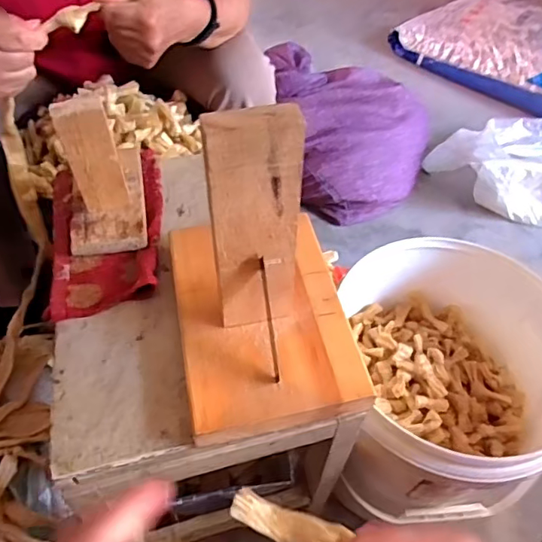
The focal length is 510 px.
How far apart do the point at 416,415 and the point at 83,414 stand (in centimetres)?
40.4

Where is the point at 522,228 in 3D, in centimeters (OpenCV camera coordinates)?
(59.3, -10.0, 120.3)

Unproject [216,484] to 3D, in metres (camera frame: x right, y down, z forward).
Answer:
(-0.081, 0.315, 0.755)

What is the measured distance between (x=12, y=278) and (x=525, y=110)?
4.650 ft

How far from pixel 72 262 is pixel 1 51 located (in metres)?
0.216

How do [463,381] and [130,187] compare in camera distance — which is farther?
[463,381]

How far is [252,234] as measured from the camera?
34.8 cm

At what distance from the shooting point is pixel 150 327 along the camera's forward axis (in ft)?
1.500

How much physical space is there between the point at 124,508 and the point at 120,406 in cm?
15.1

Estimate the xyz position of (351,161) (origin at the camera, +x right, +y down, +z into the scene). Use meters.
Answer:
(0.177, -0.239, 1.116)

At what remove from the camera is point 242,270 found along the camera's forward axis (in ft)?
1.222

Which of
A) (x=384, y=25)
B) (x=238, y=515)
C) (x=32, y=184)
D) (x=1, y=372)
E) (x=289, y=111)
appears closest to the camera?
(x=289, y=111)

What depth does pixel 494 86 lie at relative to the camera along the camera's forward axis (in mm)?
1509

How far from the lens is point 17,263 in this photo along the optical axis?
86.0 cm

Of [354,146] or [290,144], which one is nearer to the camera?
[290,144]

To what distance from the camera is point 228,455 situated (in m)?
0.425

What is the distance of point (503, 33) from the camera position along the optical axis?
1.507 meters

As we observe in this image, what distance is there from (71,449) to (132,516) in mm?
142

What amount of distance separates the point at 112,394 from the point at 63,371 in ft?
0.170

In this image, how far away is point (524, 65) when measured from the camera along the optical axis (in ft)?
4.778

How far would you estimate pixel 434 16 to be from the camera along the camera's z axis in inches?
64.76

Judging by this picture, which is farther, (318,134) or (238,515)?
(318,134)

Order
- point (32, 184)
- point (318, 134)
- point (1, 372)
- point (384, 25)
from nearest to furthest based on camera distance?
point (32, 184)
point (1, 372)
point (318, 134)
point (384, 25)
